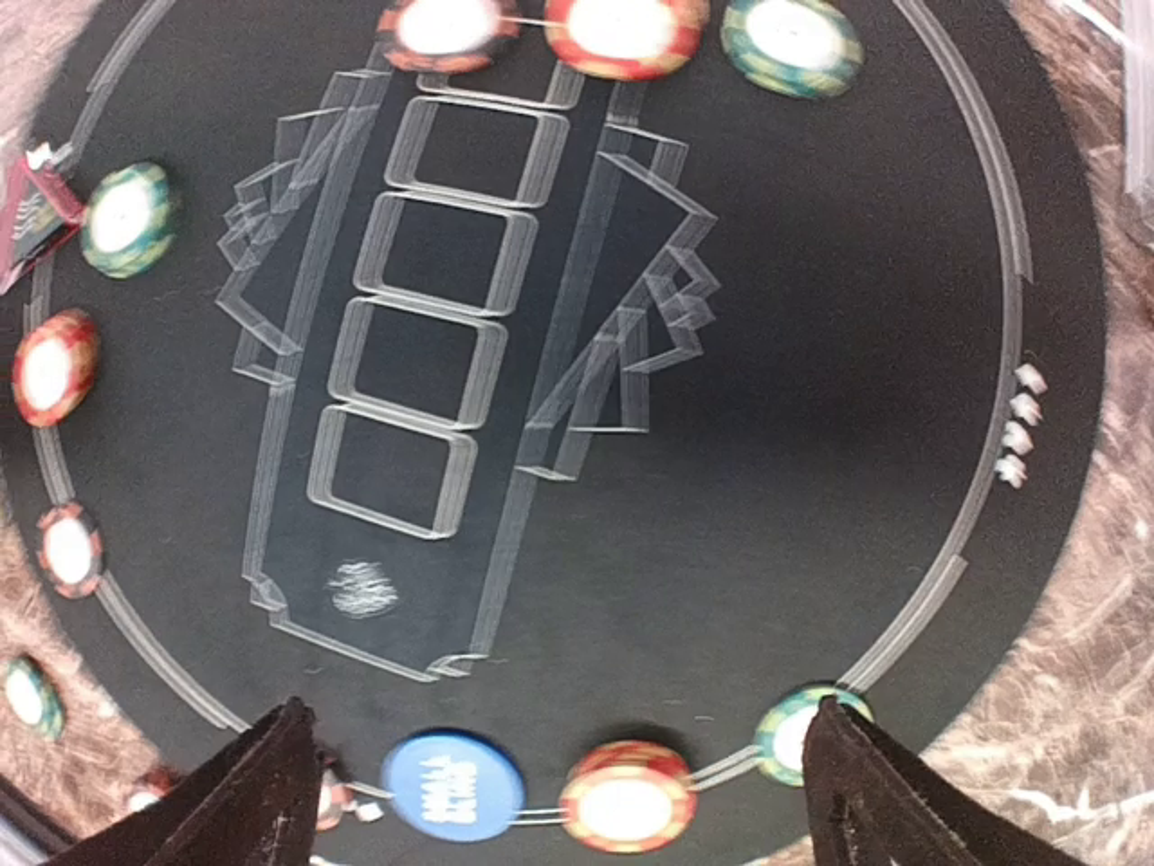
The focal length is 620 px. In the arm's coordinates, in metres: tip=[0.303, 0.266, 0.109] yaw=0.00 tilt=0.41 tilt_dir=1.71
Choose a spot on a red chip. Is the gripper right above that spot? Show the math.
Red chip: pixel (626, 798)
Going straight down, the gripper lands at: (581, 589)
Gap right in the picture ≈ 0.015 m
Gap up in the picture ≈ -0.069 m
Picture right, in the arm's axes = (cos(yaw), sin(yaw)) = (cos(0.00), sin(0.00)) = (1.000, 0.000)
Picture up, in the arm's axes = (-sin(yaw), cos(yaw)) = (0.000, 1.000)
Move = gap right × picture right + gap up × picture up = 0.015 × (1.000, 0.000) + (-0.069) × (0.000, 1.000) = (0.015, -0.069) m
Target = tip + move = (0.303, 0.266) + (0.015, -0.069) = (0.318, 0.197) m
Distance to move = √(0.015² + (-0.069)²) = 0.071 m
Lined up (within 0.02 m)? 0.071 ≥ 0.02, so no
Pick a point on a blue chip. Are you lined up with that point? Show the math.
Blue chip: pixel (453, 785)
Going straight down, the gripper lands at: (581, 589)
Gap right in the picture ≈ -0.045 m
Gap up in the picture ≈ -0.076 m
Picture right, in the arm's axes = (cos(yaw), sin(yaw)) = (cos(0.00), sin(0.00)) = (1.000, 0.000)
Picture up, in the arm's axes = (-sin(yaw), cos(yaw)) = (0.000, 1.000)
Move = gap right × picture right + gap up × picture up = -0.045 × (1.000, 0.000) + (-0.076) × (0.000, 1.000) = (-0.045, -0.076) m
Target = tip + move = (0.303, 0.266) + (-0.045, -0.076) = (0.258, 0.190) m
Distance to move = √((-0.045)² + (-0.076)²) = 0.088 m
Lined up (within 0.02 m)? 0.088 ≥ 0.02, so no
